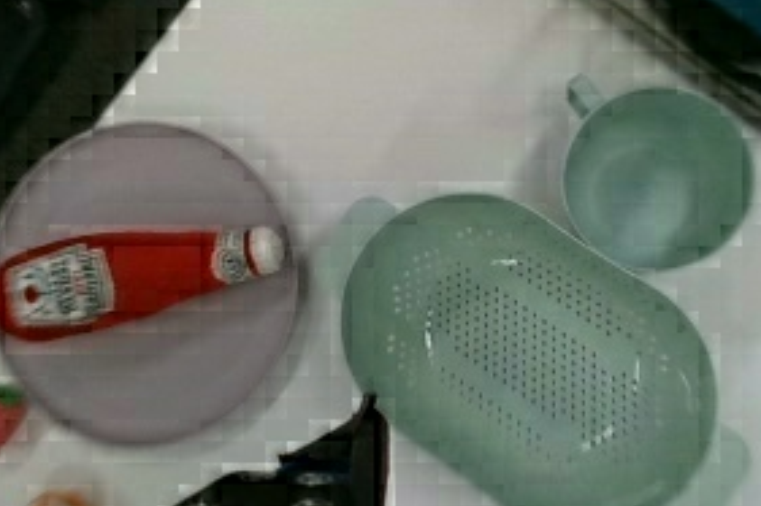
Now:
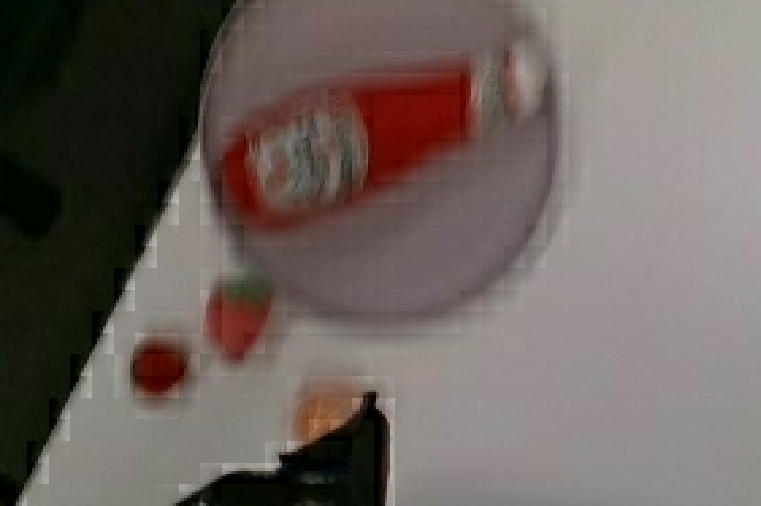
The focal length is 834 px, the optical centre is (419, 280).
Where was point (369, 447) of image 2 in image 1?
on the gripper
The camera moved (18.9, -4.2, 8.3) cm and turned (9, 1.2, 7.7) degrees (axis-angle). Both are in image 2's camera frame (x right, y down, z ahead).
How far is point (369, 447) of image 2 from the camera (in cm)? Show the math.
Same point in image 1: it moves with the camera, so can't triangulate
Depth ≈ 13.5 cm
